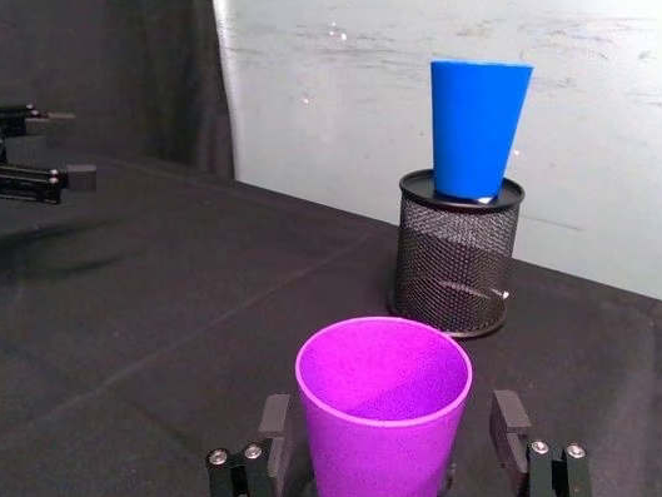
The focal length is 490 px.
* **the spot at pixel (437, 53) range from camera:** 731 mm
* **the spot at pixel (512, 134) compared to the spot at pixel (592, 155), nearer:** the spot at pixel (512, 134)
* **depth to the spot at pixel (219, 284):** 406 mm
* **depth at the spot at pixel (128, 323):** 350 mm
